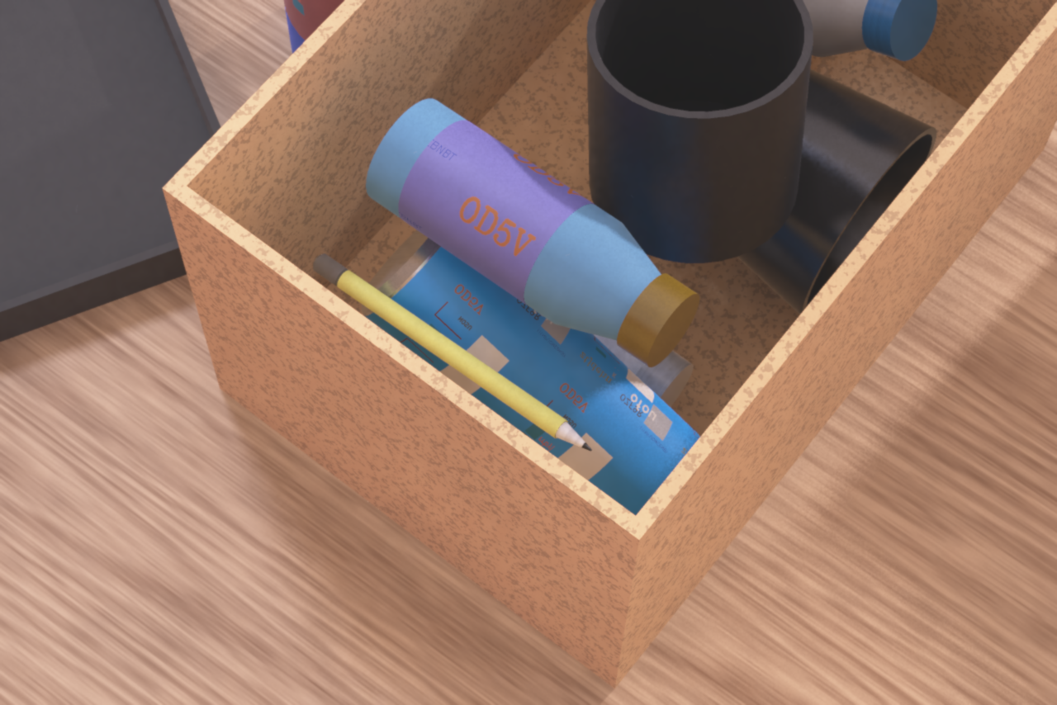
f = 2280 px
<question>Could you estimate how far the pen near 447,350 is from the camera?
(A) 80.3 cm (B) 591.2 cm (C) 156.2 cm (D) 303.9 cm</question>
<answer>(A)</answer>
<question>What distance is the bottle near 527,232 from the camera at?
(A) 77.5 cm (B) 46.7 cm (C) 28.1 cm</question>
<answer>(A)</answer>
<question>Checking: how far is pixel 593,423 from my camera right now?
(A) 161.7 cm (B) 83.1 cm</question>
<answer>(B)</answer>
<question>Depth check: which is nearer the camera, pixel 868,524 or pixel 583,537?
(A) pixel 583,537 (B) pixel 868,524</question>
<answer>(A)</answer>
